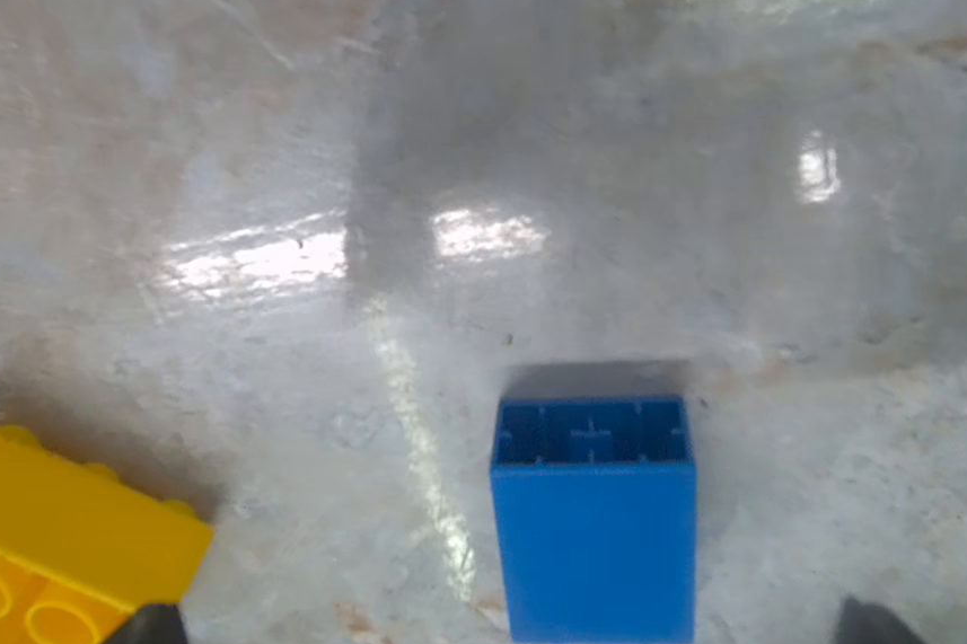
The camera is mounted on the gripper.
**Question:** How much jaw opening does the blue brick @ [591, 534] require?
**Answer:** Width-wise, the blue brick @ [591, 534] comes in at 0.031 metres.

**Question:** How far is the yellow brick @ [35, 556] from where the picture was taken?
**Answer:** The camera's distance to the yellow brick @ [35, 556] comes out to 0.124 metres.

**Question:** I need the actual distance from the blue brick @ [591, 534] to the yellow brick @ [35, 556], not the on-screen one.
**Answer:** The direct distance between the blue brick @ [591, 534] and the yellow brick @ [35, 556] works out to 0.091 metres.

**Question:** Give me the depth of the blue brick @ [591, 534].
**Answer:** Relative to the camera, the blue brick @ [591, 534] sits at a depth of 0.121 metres.

